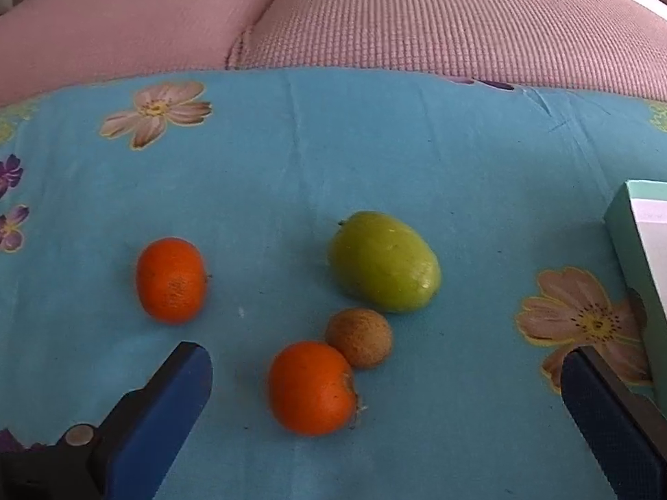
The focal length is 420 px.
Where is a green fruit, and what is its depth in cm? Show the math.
Position in the image: (381, 260)
Opposite edges: (334, 236), (438, 289)
Apparent span = √((438 − 334)² + (289 − 236)²) = 117 px
Actual span ≈ 5.0 cm
Distance from the camera = focal length × actual span ÷ apparent span = 420 × 5.0 ÷ 117 = 17.9 cm
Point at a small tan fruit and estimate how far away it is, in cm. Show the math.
Position in the image: (358, 334)
Opposite edges: (338, 313), (384, 358)
Apparent span = √((384 − 338)² + (358 − 313)²) = 64 px
Actual span ≈ 2.6 cm
Distance from the camera = focal length × actual span ÷ apparent span = 420 × 2.6 ÷ 64 = 17.1 cm
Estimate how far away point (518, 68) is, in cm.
36.5
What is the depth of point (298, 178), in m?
0.237
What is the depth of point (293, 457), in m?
0.141
